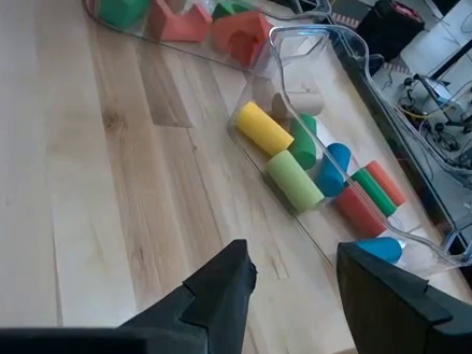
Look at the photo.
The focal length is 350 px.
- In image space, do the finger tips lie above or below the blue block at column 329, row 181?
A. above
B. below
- B
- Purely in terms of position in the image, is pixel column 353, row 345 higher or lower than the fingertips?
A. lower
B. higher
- A
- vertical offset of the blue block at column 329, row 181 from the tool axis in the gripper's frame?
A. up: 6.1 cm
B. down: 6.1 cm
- B
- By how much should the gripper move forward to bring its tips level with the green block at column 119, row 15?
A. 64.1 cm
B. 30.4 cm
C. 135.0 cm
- B
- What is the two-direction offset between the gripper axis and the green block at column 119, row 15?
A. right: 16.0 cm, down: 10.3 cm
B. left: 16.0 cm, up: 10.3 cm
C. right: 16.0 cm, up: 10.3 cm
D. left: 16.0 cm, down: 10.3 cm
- B
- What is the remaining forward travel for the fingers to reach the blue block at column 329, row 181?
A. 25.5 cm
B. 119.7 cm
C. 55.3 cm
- A
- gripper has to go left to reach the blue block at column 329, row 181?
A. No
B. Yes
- A
